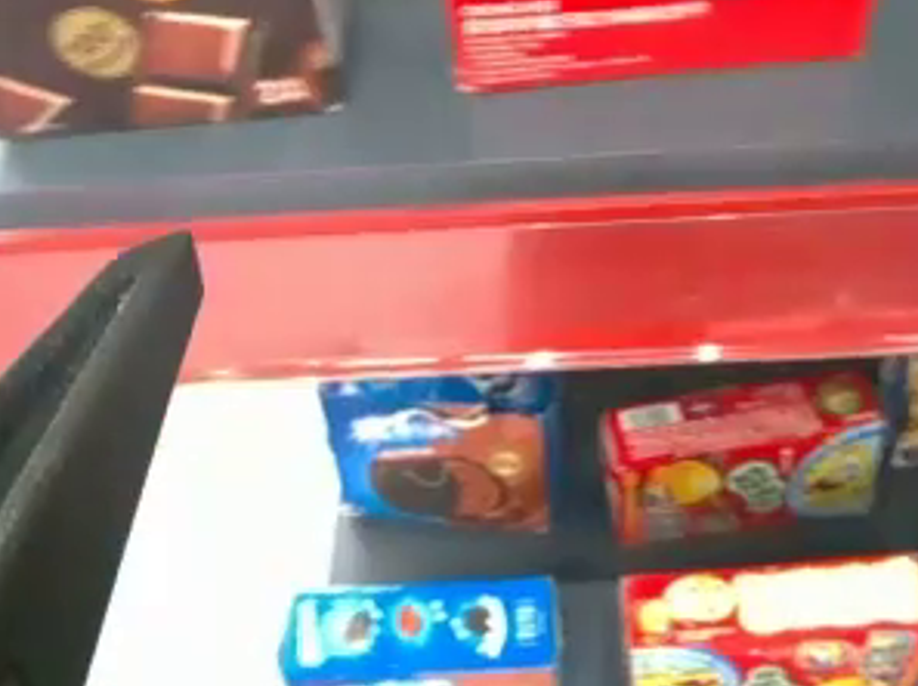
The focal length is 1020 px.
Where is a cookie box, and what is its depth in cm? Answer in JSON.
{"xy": [412, 659], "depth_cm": 47.5}
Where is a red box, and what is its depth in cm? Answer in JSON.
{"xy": [771, 635], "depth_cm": 47.1}
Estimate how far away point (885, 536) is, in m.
0.558
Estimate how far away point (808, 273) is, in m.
0.233
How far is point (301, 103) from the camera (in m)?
0.247
